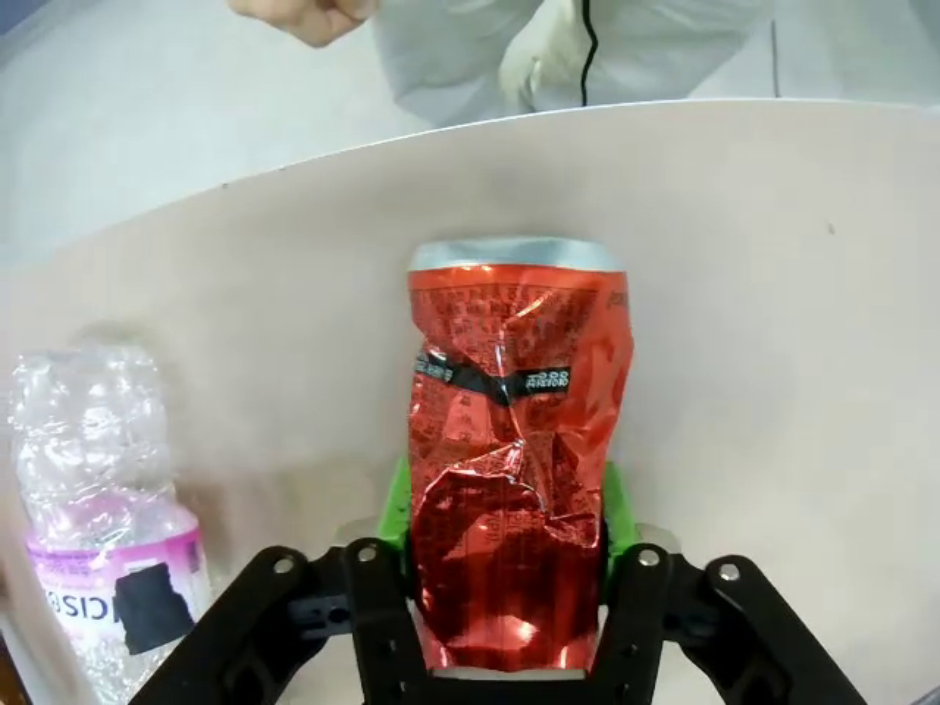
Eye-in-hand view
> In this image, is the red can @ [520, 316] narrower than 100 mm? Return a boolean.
true
